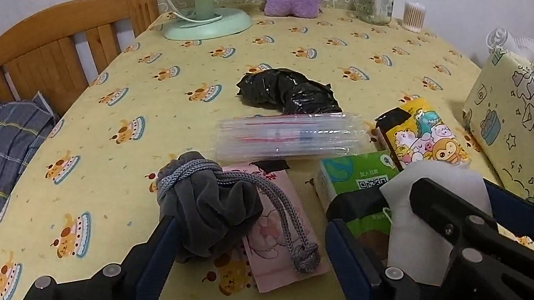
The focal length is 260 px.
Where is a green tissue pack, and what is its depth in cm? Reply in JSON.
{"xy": [358, 179], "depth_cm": 14.3}
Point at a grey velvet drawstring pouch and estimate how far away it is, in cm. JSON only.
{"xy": [207, 212], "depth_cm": 11.9}
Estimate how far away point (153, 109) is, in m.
0.246
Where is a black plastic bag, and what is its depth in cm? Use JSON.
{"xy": [286, 91], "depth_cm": 20.5}
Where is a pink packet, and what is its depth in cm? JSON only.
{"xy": [283, 250], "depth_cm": 13.1}
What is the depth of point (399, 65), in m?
0.316
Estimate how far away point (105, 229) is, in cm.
14.7
